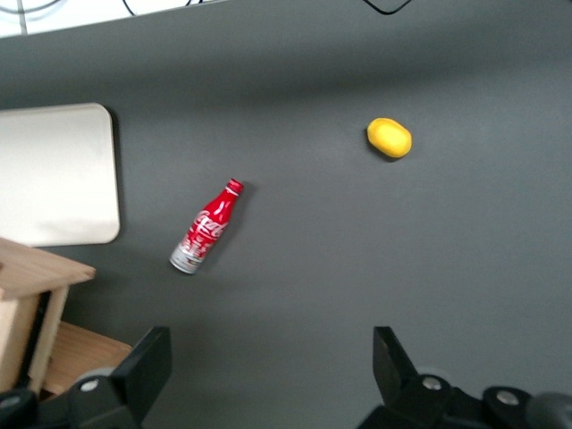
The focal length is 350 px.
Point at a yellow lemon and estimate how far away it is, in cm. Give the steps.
Location: (389, 138)
Opposite edges: (369, 124), (409, 150)
Span in the image = sqrt((409 - 369)^2 + (150 - 124)^2) = 48 px
Physical span: about 8.4 cm
Depth = focal length * physical span / span in the image = 350 * 8.4 / 48 = 61.2 cm
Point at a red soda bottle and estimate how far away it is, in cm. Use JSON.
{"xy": [206, 226], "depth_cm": 61.2}
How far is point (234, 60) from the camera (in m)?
0.64
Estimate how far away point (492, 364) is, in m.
0.63
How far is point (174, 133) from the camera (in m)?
0.65
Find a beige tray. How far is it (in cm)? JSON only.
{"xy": [54, 174], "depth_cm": 67.6}
